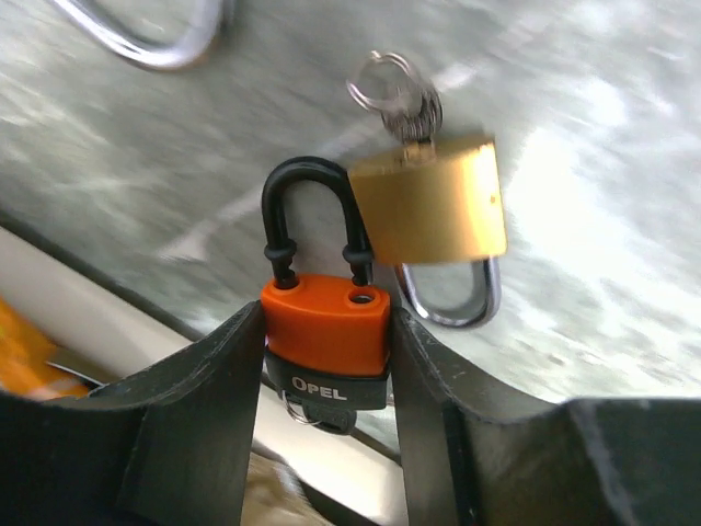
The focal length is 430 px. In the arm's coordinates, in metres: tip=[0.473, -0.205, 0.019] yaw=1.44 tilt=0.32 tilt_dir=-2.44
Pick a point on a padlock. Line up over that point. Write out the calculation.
Padlock: at (326, 322)
Where the gripper would land: (332, 316)
Offset right in the picture ≈ 0.003 m
Offset up in the picture ≈ 0.014 m
Picture right, in the arm's axes = (cos(yaw), sin(yaw)) = (cos(1.44), sin(1.44)) = (0.130, 0.991)
Picture up, in the arm's axes = (-sin(yaw), cos(yaw)) = (-0.991, 0.130)
Move = offset right × picture right + offset up × picture up = 0.003 × (0.130, 0.991) + 0.014 × (-0.991, 0.130) = (-0.013, 0.005) m
Goal = tip + move = (0.473, -0.205) + (-0.013, 0.005) = (0.460, -0.200) m
Distance to move = √((-0.013)² + 0.005²) = 0.014 m
Lined up to begin with (within 0.02 m)? 0.014 < 0.02, so yes
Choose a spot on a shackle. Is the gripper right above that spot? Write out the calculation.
Shackle: at (320, 170)
Where the gripper would land: (332, 316)
Offset right in the picture ≈ -0.002 m
Offset up in the picture ≈ 0.054 m
Picture right, in the arm's axes = (cos(yaw), sin(yaw)) = (cos(1.44), sin(1.44)) = (0.130, 0.991)
Picture up, in the arm's axes = (-sin(yaw), cos(yaw)) = (-0.991, 0.130)
Move = offset right × picture right + offset up × picture up = -0.002 × (0.130, 0.991) + 0.054 × (-0.991, 0.130) = (-0.054, 0.005) m
Goal = tip + move = (0.473, -0.205) + (-0.054, 0.005) = (0.419, -0.200) m
Distance to move = √((-0.054)² + 0.005²) = 0.054 m
Lined up (within 0.02 m)? 0.054 ≥ 0.02, so no
